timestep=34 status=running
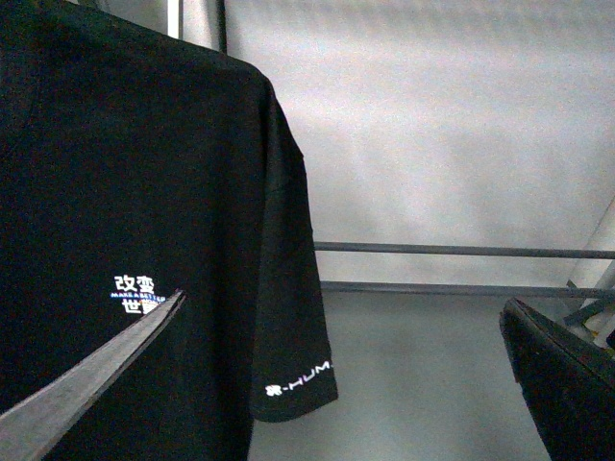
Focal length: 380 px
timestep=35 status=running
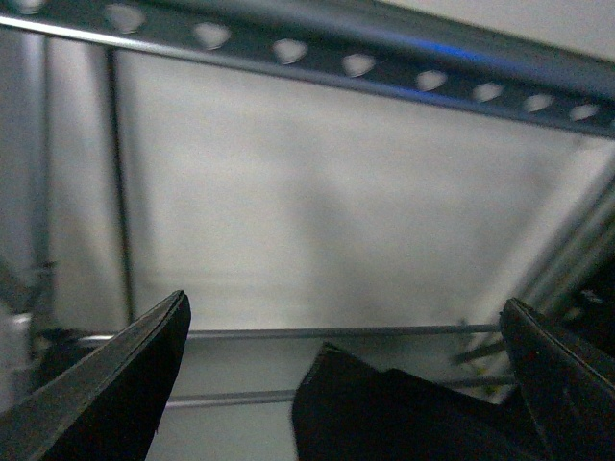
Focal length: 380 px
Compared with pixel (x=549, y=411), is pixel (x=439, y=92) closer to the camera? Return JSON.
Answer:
{"answer": false}
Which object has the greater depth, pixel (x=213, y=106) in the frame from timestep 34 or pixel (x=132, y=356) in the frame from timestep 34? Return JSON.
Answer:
{"answer": "pixel (x=213, y=106) in the frame from timestep 34"}
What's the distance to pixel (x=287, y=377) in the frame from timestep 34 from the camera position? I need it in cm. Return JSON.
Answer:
{"answer_cm": 33}
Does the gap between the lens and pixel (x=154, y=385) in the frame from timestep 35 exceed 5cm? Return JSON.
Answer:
{"answer": true}
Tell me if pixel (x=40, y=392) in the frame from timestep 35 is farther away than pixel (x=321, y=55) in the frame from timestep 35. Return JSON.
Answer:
{"answer": false}
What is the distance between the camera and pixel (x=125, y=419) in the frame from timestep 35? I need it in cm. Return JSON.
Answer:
{"answer_cm": 7}
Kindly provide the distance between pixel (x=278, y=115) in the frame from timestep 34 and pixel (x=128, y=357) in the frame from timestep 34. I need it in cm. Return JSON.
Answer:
{"answer_cm": 22}
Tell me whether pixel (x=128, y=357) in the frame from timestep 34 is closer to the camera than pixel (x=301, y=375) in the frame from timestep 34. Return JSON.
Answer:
{"answer": true}
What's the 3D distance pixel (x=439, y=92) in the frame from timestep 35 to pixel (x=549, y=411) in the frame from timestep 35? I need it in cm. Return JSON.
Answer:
{"answer_cm": 28}
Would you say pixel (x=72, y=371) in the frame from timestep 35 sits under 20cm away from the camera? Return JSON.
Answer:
{"answer": true}
